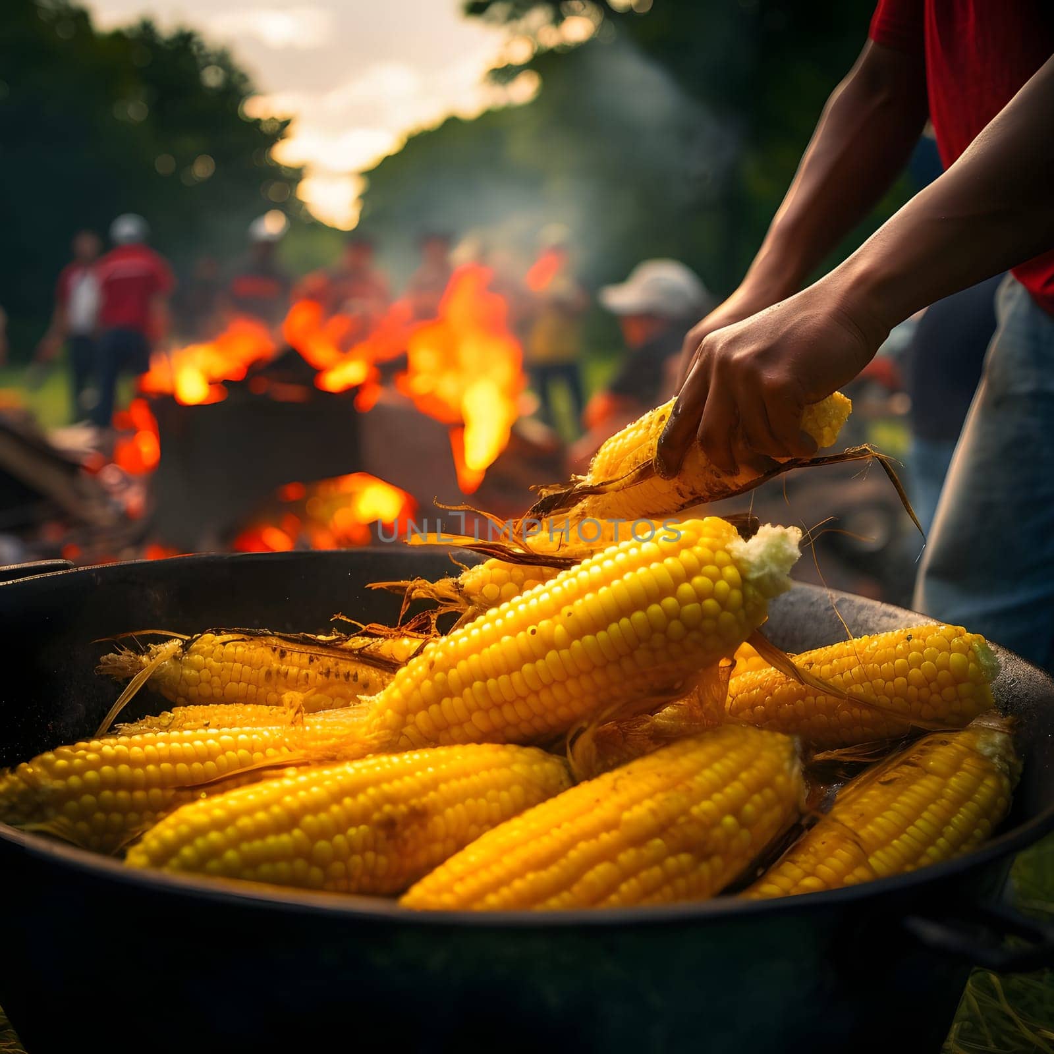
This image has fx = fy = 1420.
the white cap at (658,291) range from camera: 3.169 m.
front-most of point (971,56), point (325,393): Point (971,56).
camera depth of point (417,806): 0.889 m.
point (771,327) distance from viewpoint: 0.921 m.
